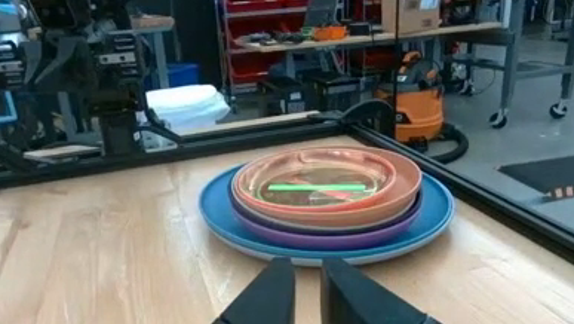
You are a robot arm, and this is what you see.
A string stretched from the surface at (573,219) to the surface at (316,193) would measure 2283 mm.
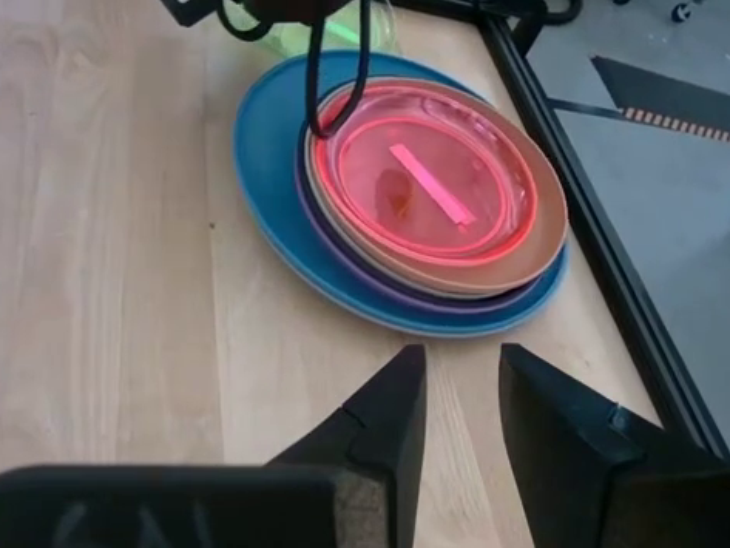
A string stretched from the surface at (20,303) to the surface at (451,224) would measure 244 mm.
